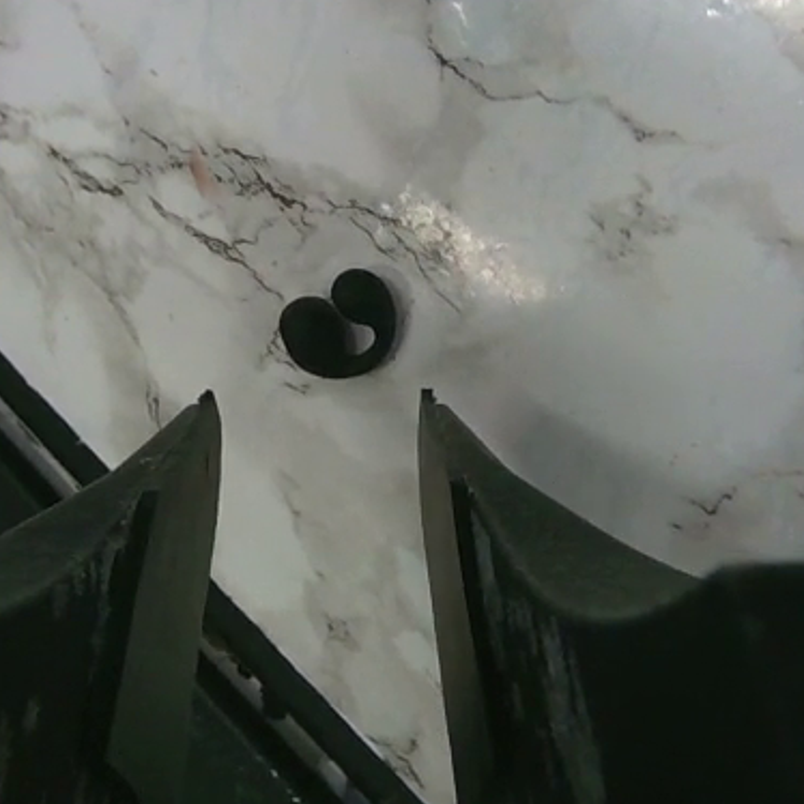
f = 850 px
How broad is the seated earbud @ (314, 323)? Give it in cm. 1.8 cm.
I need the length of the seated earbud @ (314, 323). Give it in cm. 2.7 cm.
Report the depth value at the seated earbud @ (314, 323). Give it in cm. 19.3 cm.
